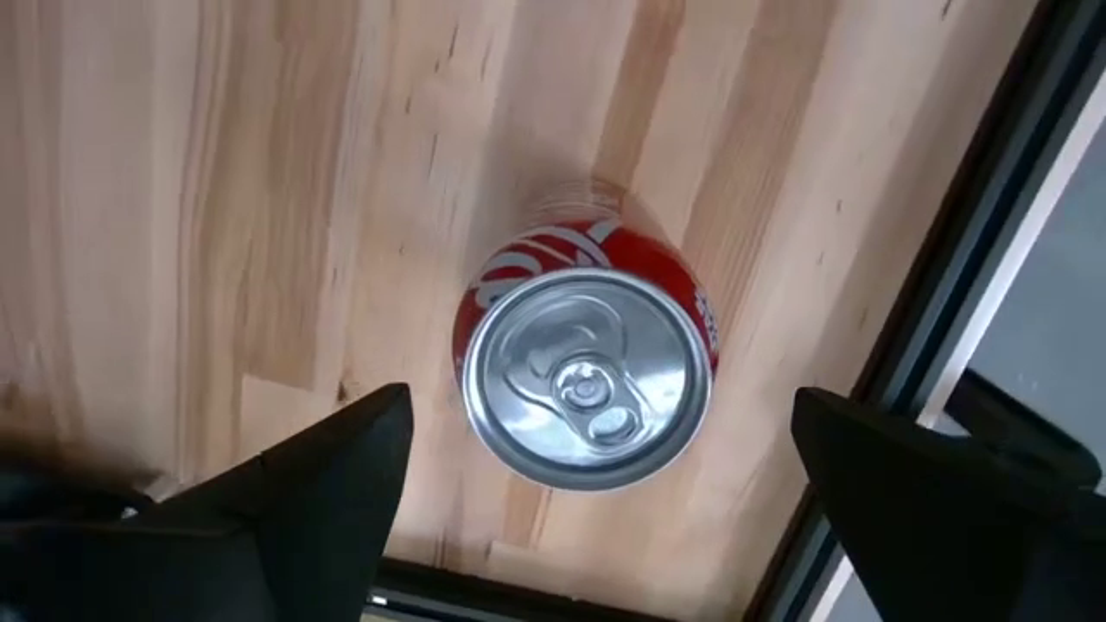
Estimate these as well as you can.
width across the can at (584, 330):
6.1 cm
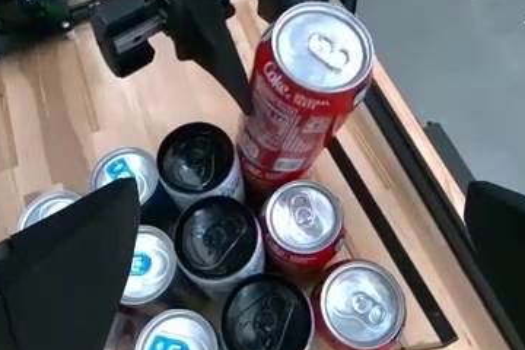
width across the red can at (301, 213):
6.4 cm
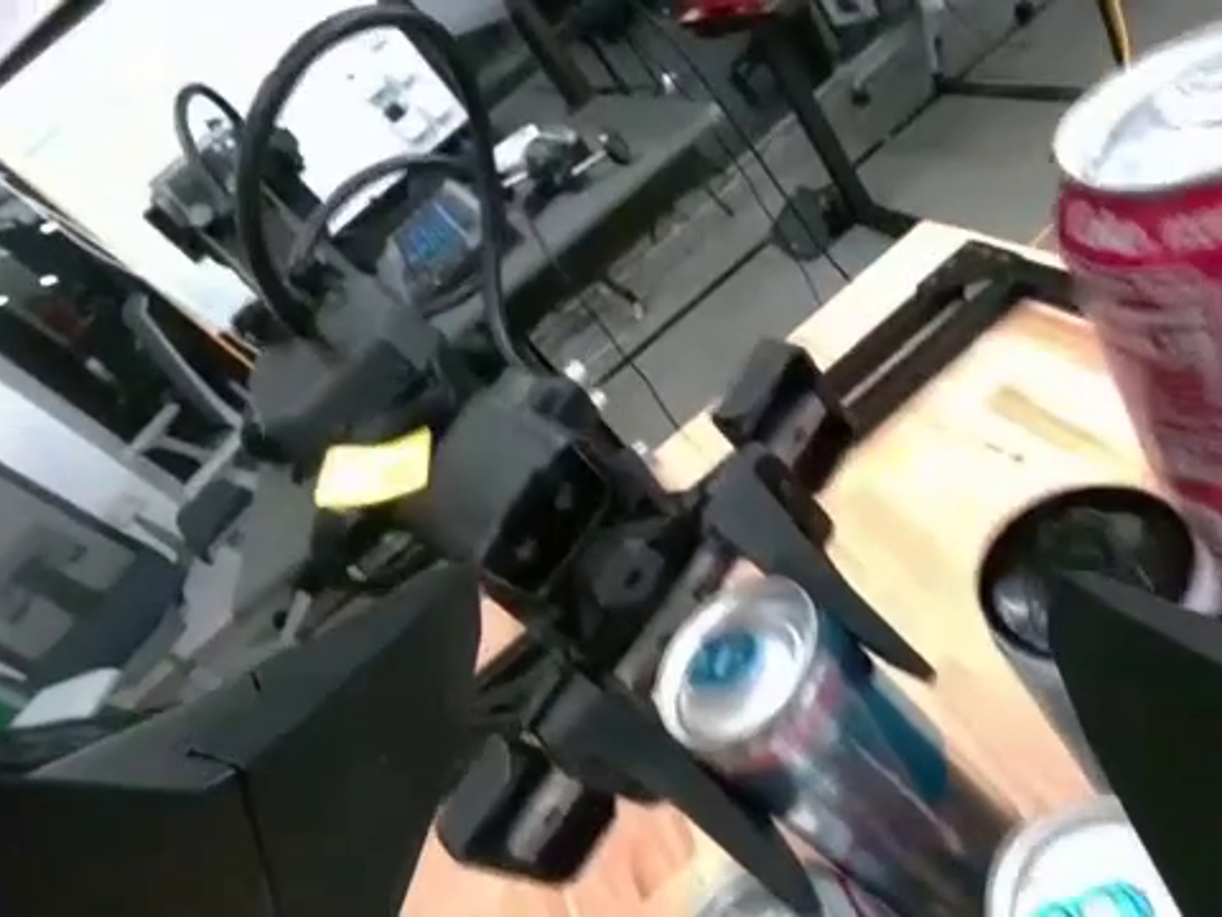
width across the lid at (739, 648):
5.1 cm
